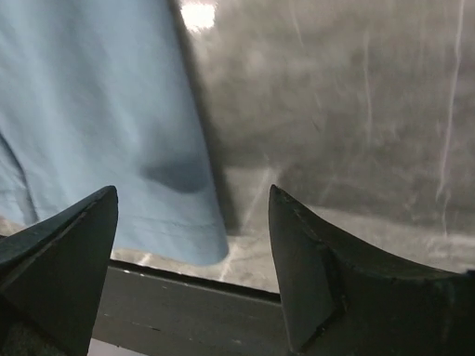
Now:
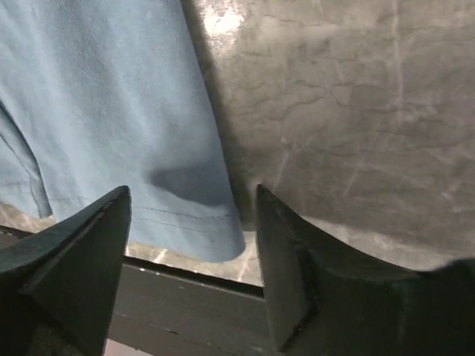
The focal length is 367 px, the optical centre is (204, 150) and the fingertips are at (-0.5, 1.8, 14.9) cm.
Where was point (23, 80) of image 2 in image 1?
[14, 96]
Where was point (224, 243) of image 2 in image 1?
[210, 248]
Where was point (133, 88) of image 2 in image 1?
[127, 109]
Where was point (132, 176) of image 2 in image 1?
[122, 187]
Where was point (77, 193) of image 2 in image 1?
[65, 202]
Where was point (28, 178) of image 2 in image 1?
[14, 186]
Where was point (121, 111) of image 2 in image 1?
[114, 129]
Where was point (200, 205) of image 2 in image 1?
[188, 215]
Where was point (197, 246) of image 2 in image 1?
[184, 251]
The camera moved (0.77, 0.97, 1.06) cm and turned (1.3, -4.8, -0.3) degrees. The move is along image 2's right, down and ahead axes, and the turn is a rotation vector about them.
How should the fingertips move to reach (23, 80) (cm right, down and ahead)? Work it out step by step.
Same point in image 1: (14, 96)
Lens distortion: small
With the camera's turn undone = (14, 96) rotated by (-1.3, 4.8, 0.3) degrees = (52, 106)
Parallax in x = 52 − 23 = 29 px
Pixels from centre = 52 − 204 = -152 px
Depth = (focal length × move right − pixels from centre × move ahead) / parallax = (367 × 0.77 − (-152) × 1.06) / 29 = (282.59 − (-161.12)) / 29 = 443.71 / 29 = 15.3 cm
Right of the camera = (x − centre x) × depth / focal length = (23 − 204) × 15.3 / 367 = -7.5 cm
Down from the camera = (y − centre y) × depth / focal length = (80 − 150) × 15.3 / 367 = -2.9 cm
Offset = (right, down, depth) − fingertips = (-7.5, -2.9, 15.3) − (-0.5, 1.8, 14.9) = (-7.0, -4.7, 0.4) cm
Would closing now pinch that exact spot? no
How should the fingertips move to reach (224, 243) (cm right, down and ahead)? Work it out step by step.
Same point in image 1: (210, 248)
Lens distortion: small
With the camera's turn undone = (210, 248) rotated by (-1.3, 4.8, 0.3) degrees = (240, 258)
Parallax in x = 240 − 224 = 16 px
Pixels from centre = 240 − 204 = 36 px
Depth = (focal length × move right − pixels from centre × move ahead) / parallax = (367 × 0.77 − 36 × 1.06) / 16 = (282.59 − 38.16) / 16 = 244.43 / 16 = 15.3 cm
Right of the camera = (x − centre x) × depth / focal length = (224 − 204) × 15.3 / 367 = 0.8 cm
Down from the camera = (y − centre y) × depth / focal length = (243 − 150) × 15.3 / 367 = 3.9 cm
Offset = (right, down, depth) − fingertips = (0.8, 3.9, 15.3) − (-0.5, 1.8, 14.9) = (1.3, 2.1, 0.4) cm
Would closing now pinch that exact spot? maybe
